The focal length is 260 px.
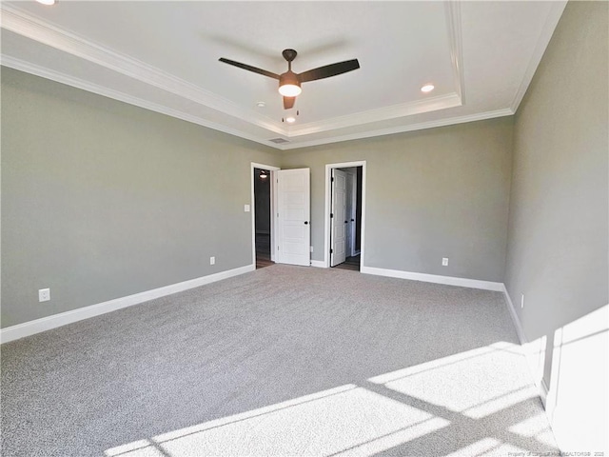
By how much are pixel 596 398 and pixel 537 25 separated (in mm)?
2426

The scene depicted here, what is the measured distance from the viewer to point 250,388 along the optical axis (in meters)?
1.85

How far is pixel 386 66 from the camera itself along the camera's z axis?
280 cm

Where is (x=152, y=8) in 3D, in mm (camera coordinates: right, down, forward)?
(-1165, -1691, 2016)

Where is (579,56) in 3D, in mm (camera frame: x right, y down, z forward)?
(1543, -962, 1471)

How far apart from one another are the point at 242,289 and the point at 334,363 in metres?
2.23

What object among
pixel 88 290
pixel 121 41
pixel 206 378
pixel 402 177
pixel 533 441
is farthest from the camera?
pixel 402 177

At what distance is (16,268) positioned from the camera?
252 cm

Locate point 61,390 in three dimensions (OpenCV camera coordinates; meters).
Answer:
(-1.69, 1.13, 1.83)

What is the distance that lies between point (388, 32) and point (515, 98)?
2100mm

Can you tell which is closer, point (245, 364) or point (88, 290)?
point (245, 364)

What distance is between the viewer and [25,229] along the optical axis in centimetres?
257

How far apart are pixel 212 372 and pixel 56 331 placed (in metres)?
1.93

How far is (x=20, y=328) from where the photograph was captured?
2549mm

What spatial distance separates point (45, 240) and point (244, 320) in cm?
220

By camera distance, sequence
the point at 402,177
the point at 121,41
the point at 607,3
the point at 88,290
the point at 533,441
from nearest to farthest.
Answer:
the point at 607,3 < the point at 533,441 < the point at 121,41 < the point at 88,290 < the point at 402,177

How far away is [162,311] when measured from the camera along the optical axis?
10.5 feet

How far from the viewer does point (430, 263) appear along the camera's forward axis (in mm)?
4430

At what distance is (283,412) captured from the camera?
163 cm

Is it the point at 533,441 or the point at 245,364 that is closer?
the point at 533,441

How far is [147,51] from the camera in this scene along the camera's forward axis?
101 inches

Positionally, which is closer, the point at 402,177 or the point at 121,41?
the point at 121,41

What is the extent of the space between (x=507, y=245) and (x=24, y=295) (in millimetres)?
5780
